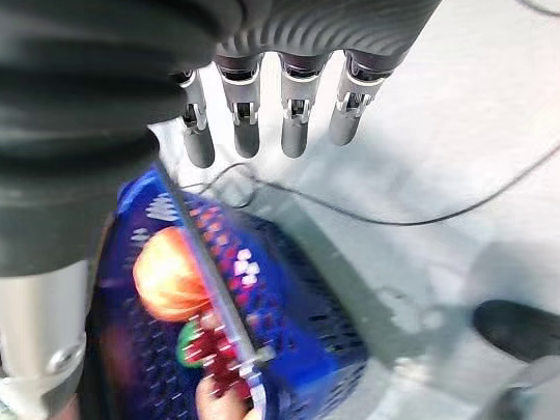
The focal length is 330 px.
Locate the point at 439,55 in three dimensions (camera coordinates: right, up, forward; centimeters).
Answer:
(29.8, 29.0, 65.7)

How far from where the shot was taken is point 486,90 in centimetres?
59.2

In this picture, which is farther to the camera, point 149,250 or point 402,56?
point 149,250

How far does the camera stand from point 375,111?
0.708 m

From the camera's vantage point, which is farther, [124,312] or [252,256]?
[124,312]

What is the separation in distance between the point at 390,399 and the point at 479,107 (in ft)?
1.731

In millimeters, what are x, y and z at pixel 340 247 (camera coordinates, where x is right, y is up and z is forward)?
(124, -78, 686)

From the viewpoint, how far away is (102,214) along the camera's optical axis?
64 mm

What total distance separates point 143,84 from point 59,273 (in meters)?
0.039

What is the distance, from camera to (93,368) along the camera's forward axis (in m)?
0.475

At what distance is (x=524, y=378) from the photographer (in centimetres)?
23.5

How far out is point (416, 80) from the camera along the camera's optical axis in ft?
2.202

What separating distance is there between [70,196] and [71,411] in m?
0.508

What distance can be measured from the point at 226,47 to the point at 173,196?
349 millimetres

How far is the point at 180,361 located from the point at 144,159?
59.3cm

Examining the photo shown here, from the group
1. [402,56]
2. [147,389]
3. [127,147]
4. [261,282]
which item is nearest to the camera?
[127,147]

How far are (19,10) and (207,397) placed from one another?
0.563m

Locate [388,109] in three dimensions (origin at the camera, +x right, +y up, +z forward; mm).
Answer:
(217, 202, 692)

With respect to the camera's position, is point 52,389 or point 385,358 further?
point 385,358

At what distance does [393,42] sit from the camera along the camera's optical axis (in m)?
0.091

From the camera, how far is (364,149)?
2.308ft

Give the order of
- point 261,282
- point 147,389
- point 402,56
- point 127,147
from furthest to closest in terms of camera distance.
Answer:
1. point 147,389
2. point 261,282
3. point 402,56
4. point 127,147

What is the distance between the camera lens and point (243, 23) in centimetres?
6.8
